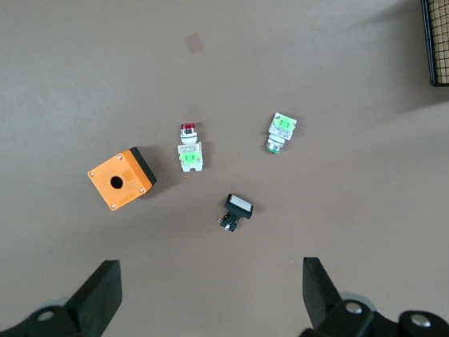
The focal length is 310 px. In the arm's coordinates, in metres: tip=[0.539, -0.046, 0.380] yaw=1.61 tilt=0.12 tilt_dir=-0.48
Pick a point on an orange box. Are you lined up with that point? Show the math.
Orange box: at (123, 178)
Going straight down, the gripper lands at: (241, 141)
Error right in the picture ≈ -0.190 m
Error up in the picture ≈ -0.048 m
Picture right, in the arm's axes = (cos(yaw), sin(yaw)) = (cos(1.61), sin(1.61)) = (-0.039, 0.999)
Picture up, in the arm's axes = (-sin(yaw), cos(yaw)) = (-0.999, -0.039)
Move = error right · picture right + error up · picture up = -0.190 · (-0.039, 0.999) + (-0.048) · (-0.999, -0.039) = (0.055, -0.188) m
New position = tip + move = (0.539, -0.046) + (0.055, -0.188) = (0.594, -0.234) m
Length of the move = √(0.055² + (-0.188)²) = 0.196 m
Lined up (within 0.02 m)? 0.196 ≥ 0.02, so no
